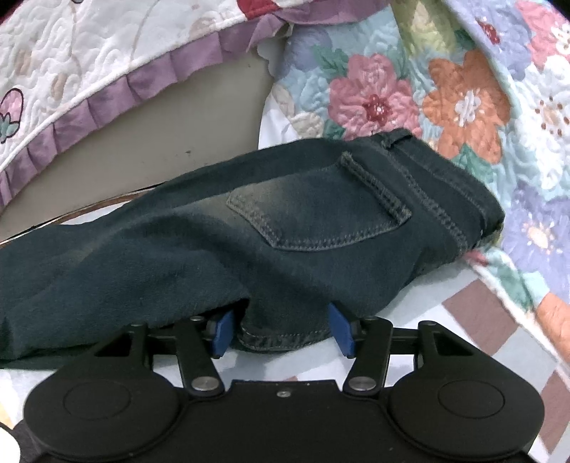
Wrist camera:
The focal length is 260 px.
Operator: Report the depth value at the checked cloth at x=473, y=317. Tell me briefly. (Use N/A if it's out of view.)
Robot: Its depth is about 17.8cm.
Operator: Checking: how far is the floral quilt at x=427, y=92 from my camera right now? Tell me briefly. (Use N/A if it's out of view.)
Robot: Maybe 32.0cm.
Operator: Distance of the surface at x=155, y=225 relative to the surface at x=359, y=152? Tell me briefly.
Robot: I get 22.3cm.
